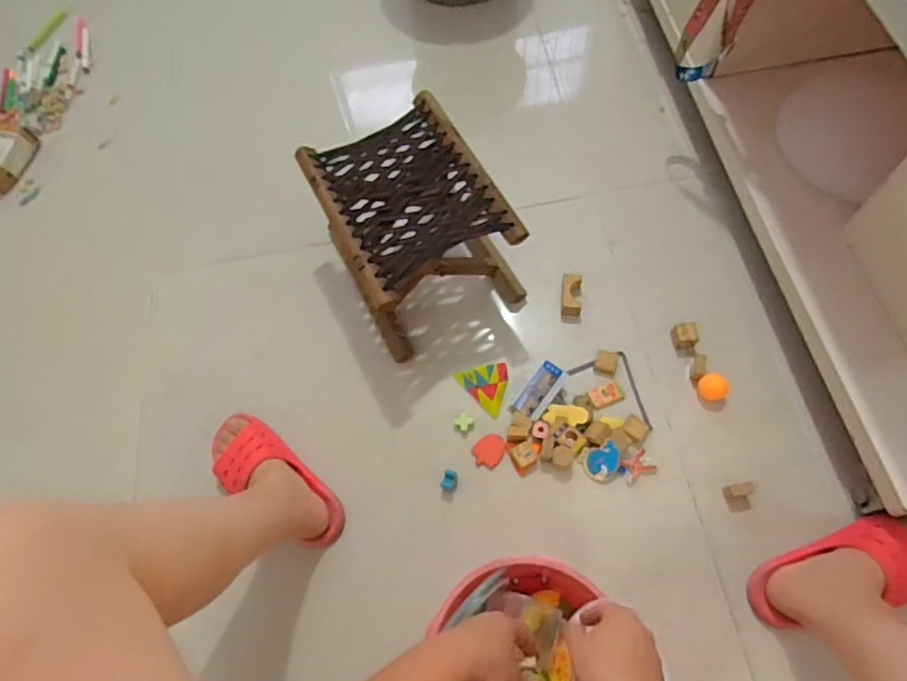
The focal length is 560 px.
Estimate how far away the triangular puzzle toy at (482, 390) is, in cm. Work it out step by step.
Endpoints: (494, 362), (494, 418)
True span ≈ 8.4 cm
Apparent span = 418 − 362 = 56 px
Depth = focal length × true span ÷ apparent span = 560 × 8.4 ÷ 56 = 84.0 cm
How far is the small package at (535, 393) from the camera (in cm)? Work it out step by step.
Endpoints: (558, 367), (522, 414)
True span ≈ 9.0 cm
Apparent span = √((558 − 522)² + (414 − 367)²) = 59 px
Depth = focal length × true span ÷ apparent span = 560 × 9.0 ÷ 59 = 85.4 cm
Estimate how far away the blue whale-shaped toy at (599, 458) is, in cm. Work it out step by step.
Endpoints: (584, 471), (621, 453)
True span ≈ 5.8 cm
Apparent span = √((621 − 584)² + (471 − 453)²) = 41 px
Depth = focal length × true span ÷ apparent span = 560 × 5.8 ÷ 41 = 79.2 cm
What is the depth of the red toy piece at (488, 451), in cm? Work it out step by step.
Endpoints: (490, 434), (490, 469)
True span ≈ 5.2 cm
Apparent span = 469 − 434 = 35 px
Depth = focal length × true span ÷ apparent span = 560 × 5.2 ÷ 35 = 83.2 cm
